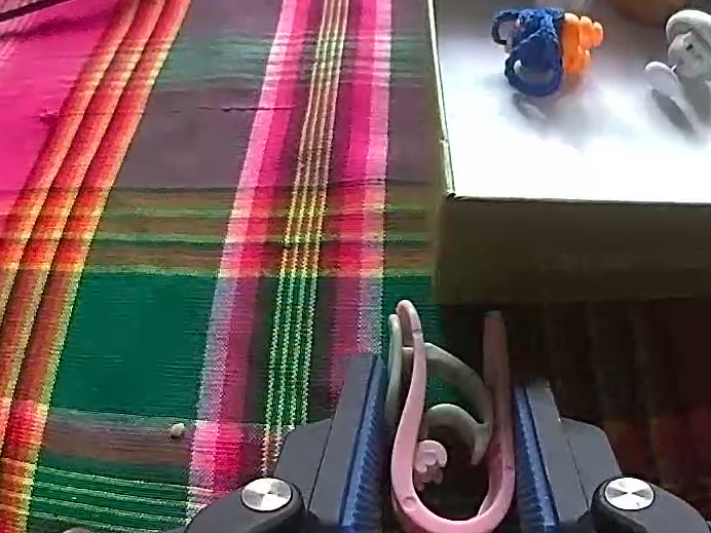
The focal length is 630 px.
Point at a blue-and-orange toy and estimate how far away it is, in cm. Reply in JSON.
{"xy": [549, 44], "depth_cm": 17.1}
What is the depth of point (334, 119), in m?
0.175
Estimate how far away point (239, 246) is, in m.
0.147
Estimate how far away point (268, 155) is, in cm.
16.6
